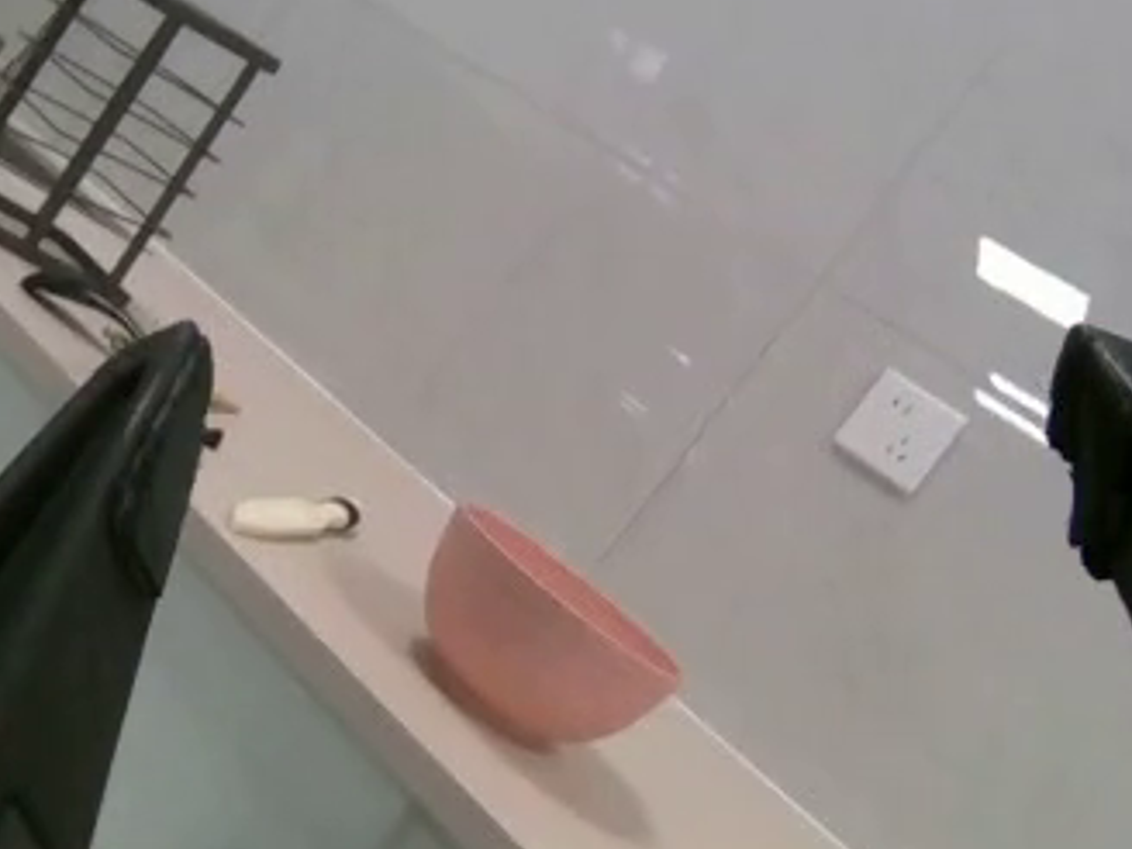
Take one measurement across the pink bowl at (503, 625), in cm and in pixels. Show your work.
Actual span ≈ 12.1 cm
Edge pixels: (430, 568), (628, 723)
Apparent span = √((628 - 430)² + (723 - 568)²) = 251 px
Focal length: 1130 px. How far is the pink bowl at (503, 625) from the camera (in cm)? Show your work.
Distance = focal length × actual span / apparent span = 1130 × 12.1 / 251 = 54.5 cm
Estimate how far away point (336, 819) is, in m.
0.460
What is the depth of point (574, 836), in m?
0.471
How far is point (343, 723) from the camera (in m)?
0.469
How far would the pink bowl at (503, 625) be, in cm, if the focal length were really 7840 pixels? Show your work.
Distance = focal length × actual span / apparent span = 7840 × 12.1 / 251 = 377.9 cm
